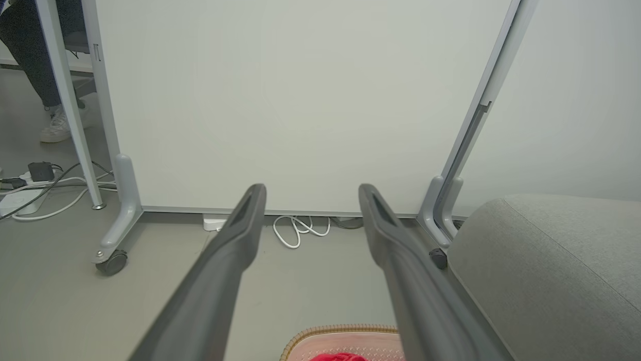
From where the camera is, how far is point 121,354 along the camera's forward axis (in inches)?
18.60

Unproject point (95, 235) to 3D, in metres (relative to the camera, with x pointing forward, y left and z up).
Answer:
(0.714, 0.657, -0.160)

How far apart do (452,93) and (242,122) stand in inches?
23.36

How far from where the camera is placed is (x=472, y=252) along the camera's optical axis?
23.00 inches

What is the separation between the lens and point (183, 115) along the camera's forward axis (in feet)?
2.059

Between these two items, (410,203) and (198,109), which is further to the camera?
(410,203)

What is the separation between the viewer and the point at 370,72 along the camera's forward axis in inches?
25.24

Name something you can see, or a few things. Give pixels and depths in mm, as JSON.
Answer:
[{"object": "white shoe", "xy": [57, 130], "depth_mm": 1139}]

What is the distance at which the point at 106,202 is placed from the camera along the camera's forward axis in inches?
33.21

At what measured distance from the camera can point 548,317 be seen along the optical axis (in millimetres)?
402

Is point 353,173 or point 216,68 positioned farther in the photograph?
point 353,173

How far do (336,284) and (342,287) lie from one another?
0.064 ft

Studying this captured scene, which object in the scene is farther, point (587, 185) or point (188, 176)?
point (587, 185)

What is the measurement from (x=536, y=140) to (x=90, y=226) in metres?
1.463

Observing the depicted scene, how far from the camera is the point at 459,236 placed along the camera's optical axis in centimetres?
64.3

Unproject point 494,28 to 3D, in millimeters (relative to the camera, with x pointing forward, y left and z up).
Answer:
(628, -458, 400)

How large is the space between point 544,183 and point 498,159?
27.2 centimetres

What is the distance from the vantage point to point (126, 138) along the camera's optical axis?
63.5 centimetres
